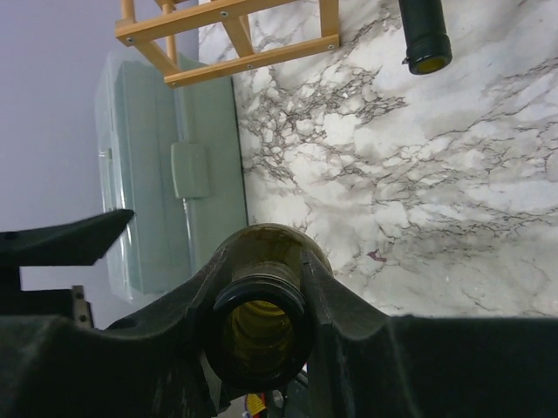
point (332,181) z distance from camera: 448mm
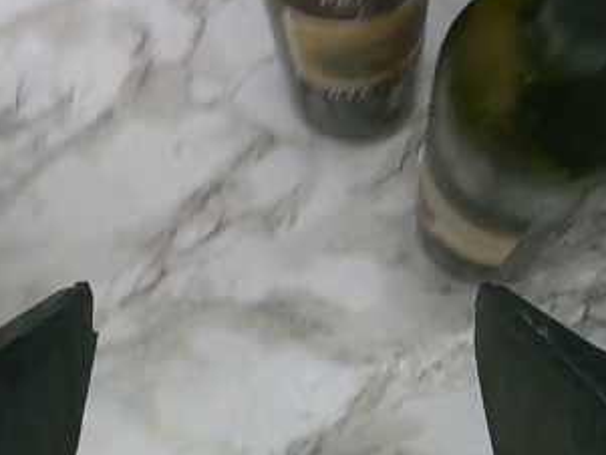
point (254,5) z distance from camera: 469mm
